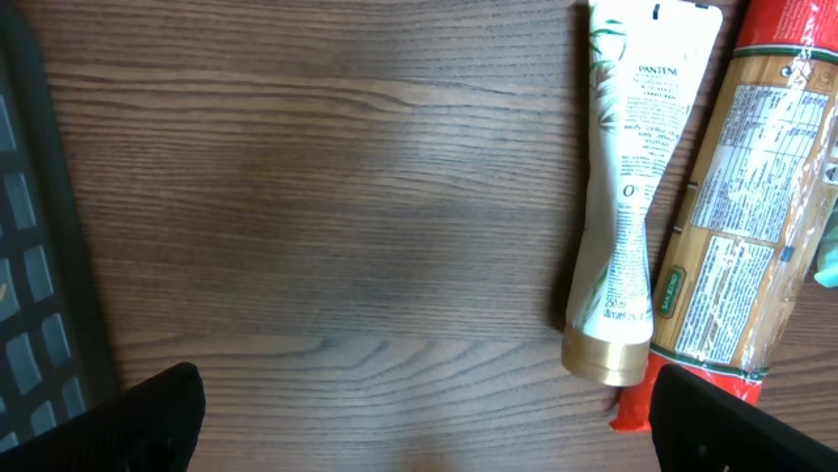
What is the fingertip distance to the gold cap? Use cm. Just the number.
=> 18
